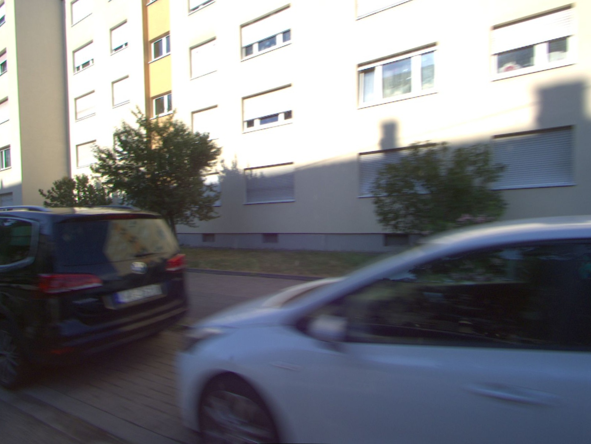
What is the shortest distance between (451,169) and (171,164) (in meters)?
8.02

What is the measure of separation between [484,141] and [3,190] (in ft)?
87.9

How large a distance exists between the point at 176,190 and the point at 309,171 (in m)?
4.59

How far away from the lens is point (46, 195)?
58.1 ft

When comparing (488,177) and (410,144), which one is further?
(410,144)

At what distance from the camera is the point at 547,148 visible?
30.4ft

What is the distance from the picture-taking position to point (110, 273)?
11.5 feet

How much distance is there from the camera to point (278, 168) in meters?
13.9

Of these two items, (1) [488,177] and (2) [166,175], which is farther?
(2) [166,175]

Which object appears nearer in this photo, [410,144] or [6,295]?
[6,295]

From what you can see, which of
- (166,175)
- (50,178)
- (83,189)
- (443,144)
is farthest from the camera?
(50,178)

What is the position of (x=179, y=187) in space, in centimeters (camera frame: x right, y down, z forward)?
(-379, -108, 1172)

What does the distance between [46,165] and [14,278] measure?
2266 centimetres

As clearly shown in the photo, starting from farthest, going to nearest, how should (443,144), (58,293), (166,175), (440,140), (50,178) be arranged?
1. (50,178)
2. (166,175)
3. (440,140)
4. (443,144)
5. (58,293)

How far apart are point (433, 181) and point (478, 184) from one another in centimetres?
194

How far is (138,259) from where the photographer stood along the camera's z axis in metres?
3.80

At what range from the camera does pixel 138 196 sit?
11.5m

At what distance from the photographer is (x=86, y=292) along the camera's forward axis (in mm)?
3230

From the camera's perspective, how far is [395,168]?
381 inches

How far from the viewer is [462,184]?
8.20 metres

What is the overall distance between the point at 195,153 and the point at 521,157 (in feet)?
30.5

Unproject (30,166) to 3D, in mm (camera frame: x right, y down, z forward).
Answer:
(-15629, -3124, 20985)

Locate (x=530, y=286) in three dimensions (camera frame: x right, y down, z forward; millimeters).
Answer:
(1644, 431, 2579)
